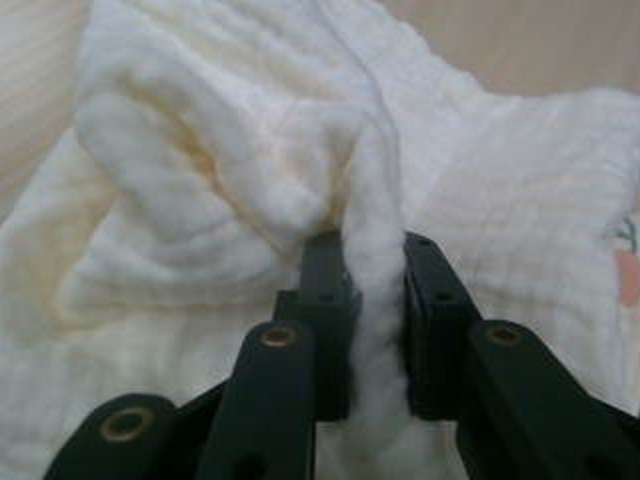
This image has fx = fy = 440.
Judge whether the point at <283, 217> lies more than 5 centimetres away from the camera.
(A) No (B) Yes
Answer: (B) Yes
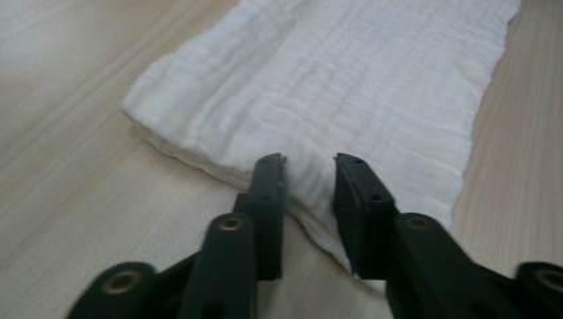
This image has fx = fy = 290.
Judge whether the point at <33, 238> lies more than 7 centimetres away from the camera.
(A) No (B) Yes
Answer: (B) Yes
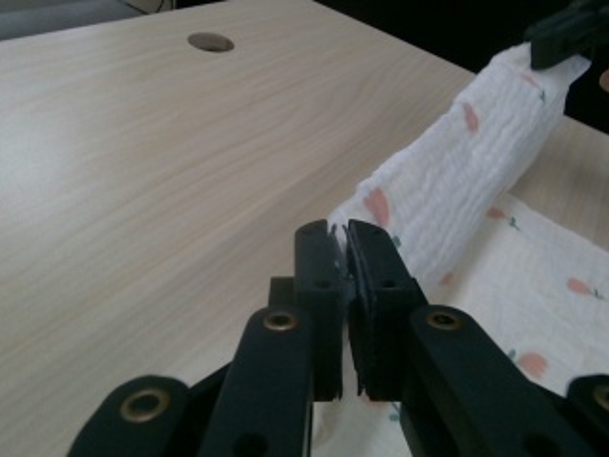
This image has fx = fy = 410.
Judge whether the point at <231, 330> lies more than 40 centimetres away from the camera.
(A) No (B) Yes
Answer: (A) No
